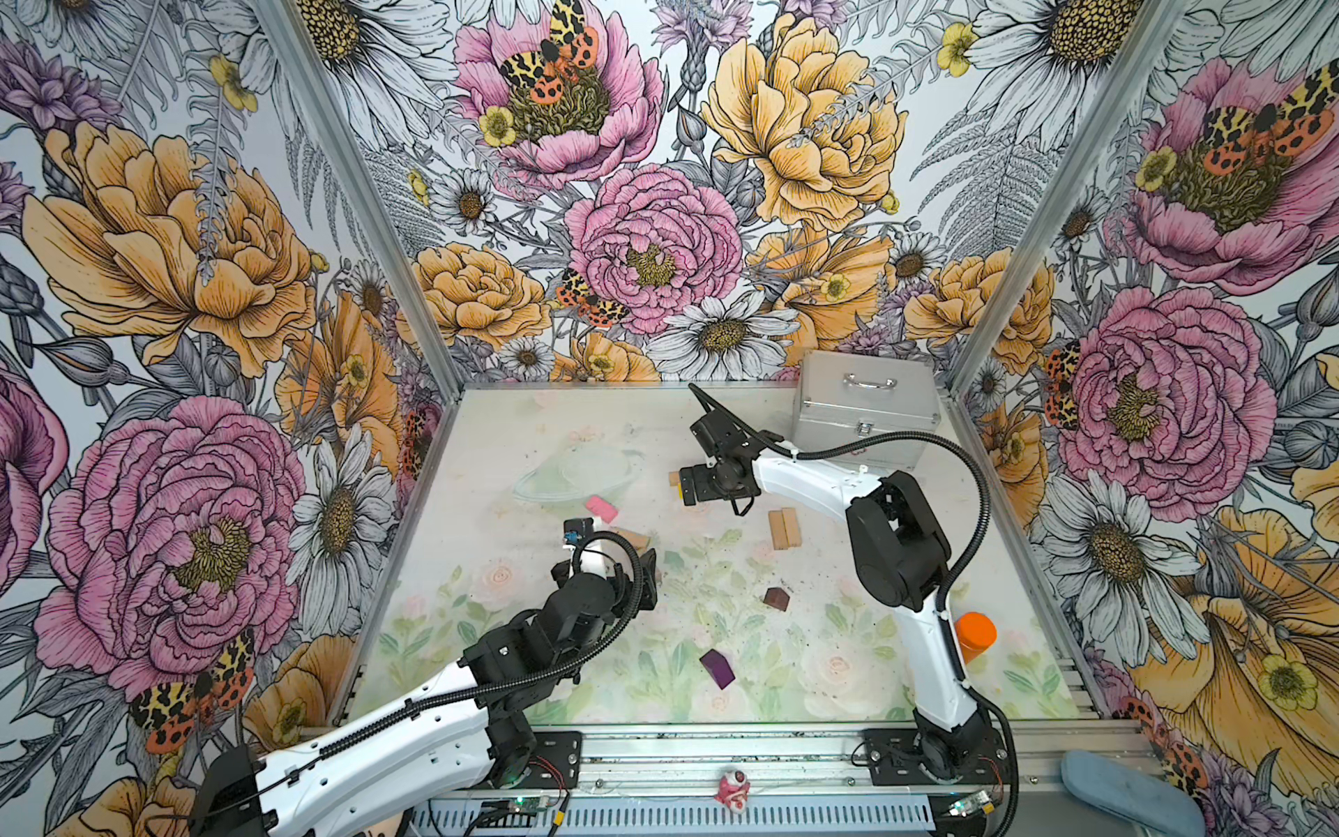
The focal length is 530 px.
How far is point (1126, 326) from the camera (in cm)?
80.5
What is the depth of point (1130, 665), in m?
0.802
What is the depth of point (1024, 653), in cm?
85.4
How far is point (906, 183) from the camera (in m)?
0.925
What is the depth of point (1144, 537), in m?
0.780
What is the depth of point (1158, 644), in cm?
75.8
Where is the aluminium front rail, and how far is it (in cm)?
(883, 773), 74.1 cm
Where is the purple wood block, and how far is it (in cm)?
(717, 665), 83.0 cm
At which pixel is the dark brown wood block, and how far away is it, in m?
(775, 597), 0.898 m
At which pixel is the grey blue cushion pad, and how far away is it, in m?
(1115, 787), 0.710 m
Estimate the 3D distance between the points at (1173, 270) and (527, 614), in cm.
96.5
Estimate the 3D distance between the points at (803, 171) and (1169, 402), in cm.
64.6
